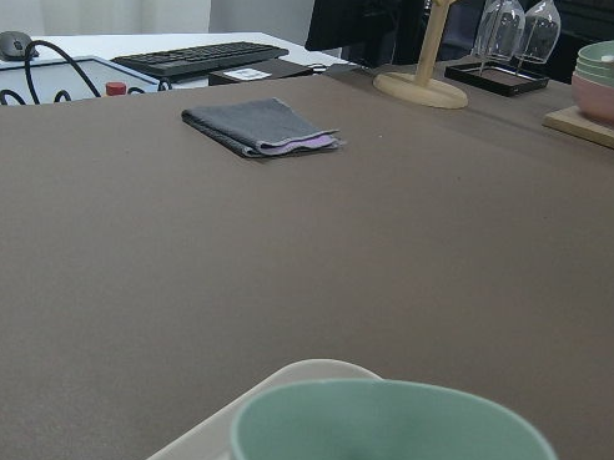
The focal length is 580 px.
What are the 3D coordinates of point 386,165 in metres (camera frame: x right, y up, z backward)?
(0.080, 0.066, -0.583)

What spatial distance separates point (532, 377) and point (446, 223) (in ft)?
0.602

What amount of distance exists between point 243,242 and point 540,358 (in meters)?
0.202

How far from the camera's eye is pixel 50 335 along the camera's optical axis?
11.50 inches

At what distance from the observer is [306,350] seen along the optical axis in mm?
310

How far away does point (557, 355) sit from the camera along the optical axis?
33.9 centimetres

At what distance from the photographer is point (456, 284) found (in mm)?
393

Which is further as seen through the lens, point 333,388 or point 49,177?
point 49,177

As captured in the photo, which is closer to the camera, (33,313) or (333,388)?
(333,388)

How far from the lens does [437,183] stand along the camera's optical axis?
0.559 m

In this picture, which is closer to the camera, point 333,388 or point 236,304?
point 333,388

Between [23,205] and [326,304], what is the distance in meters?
0.219

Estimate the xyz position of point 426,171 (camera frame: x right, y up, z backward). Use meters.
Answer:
(0.122, 0.060, -0.586)

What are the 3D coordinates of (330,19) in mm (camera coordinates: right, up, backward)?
(37, 340, -925)

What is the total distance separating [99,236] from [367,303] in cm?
17.7

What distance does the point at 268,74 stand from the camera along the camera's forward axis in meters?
1.005

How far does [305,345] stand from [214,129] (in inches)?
12.72

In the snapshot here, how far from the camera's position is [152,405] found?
0.262m

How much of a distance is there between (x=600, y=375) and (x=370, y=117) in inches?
18.44

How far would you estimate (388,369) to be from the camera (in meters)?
0.305

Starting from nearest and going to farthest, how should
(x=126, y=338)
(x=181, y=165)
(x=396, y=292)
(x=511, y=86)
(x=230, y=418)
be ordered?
(x=230, y=418) < (x=126, y=338) < (x=396, y=292) < (x=181, y=165) < (x=511, y=86)

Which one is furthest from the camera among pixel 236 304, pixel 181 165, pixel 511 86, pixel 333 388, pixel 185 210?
pixel 511 86

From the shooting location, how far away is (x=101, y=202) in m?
0.421
